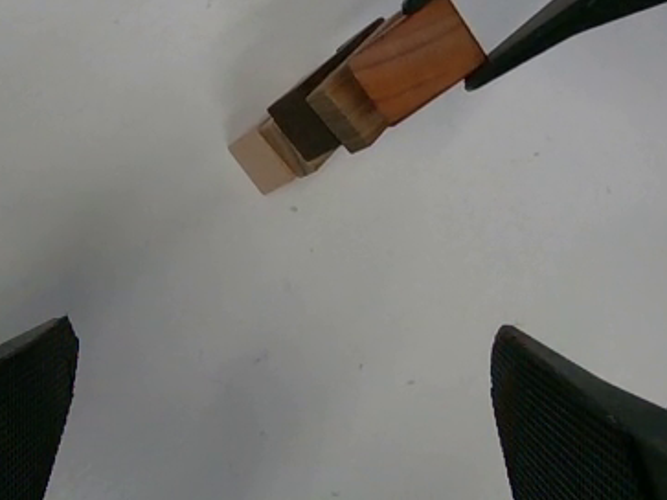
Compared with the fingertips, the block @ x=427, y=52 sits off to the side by 46 mm right.
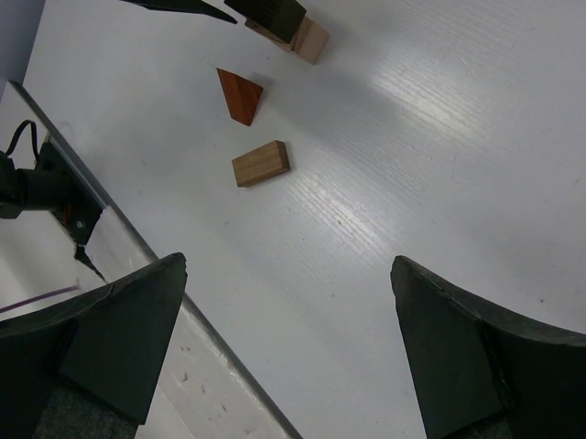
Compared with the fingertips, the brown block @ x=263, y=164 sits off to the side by 33 mm left.
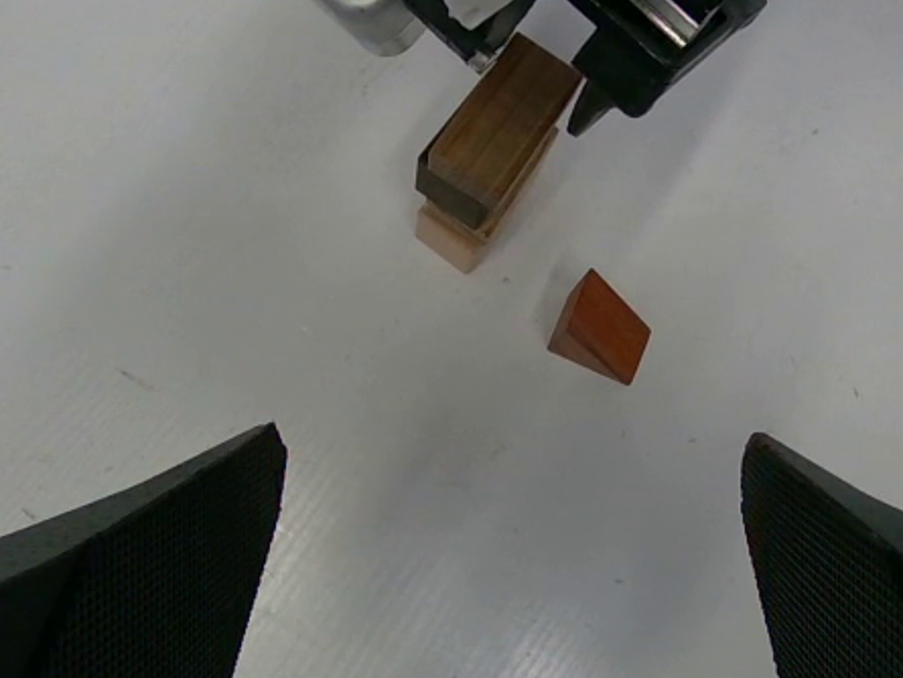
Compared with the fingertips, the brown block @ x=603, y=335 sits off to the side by 32 mm right.
